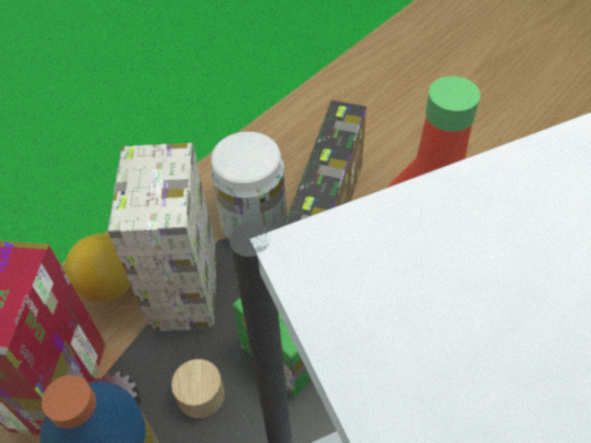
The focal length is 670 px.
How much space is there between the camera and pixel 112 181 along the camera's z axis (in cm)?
183.9

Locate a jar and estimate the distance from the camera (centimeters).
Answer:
(248, 182), 61.4 centimeters

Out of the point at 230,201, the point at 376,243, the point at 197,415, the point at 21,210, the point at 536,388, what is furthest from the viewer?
the point at 21,210

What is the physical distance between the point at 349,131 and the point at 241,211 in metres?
0.14

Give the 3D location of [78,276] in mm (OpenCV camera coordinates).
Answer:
(-202, 51, 620)

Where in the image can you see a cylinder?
(198, 389)

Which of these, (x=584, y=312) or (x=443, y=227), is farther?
(x=443, y=227)

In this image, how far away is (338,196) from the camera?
628mm

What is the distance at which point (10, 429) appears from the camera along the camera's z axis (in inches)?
22.89

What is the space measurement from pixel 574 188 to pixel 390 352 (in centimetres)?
12.6

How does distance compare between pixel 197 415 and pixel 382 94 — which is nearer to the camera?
pixel 197 415

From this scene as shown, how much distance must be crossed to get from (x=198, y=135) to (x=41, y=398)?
1.48 meters

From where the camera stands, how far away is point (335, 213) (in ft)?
1.03

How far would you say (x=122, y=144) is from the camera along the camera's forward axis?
1.92 meters

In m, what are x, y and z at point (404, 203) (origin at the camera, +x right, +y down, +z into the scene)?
(0.052, -0.009, 0.315)

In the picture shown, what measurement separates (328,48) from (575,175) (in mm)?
1907

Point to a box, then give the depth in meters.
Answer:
[40,333], 0.499 meters

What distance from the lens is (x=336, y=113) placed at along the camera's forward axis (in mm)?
683

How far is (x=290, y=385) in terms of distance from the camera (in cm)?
58.5

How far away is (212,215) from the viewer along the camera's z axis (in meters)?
0.73
